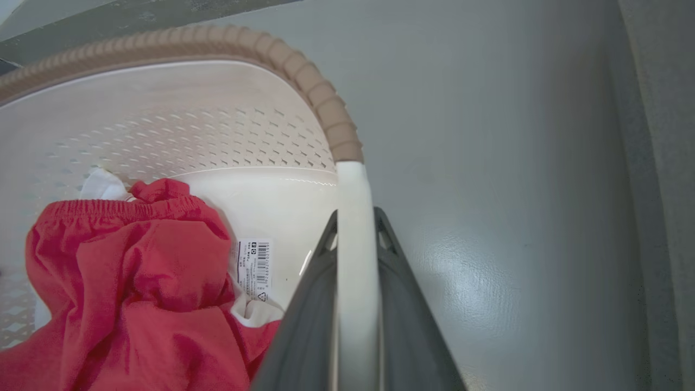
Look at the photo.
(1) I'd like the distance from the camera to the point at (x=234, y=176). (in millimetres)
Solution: Approx. 234 mm.
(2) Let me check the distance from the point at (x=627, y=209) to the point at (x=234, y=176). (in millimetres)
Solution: Approx. 313 mm.
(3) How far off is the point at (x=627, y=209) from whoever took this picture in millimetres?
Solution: Approx. 190 mm.
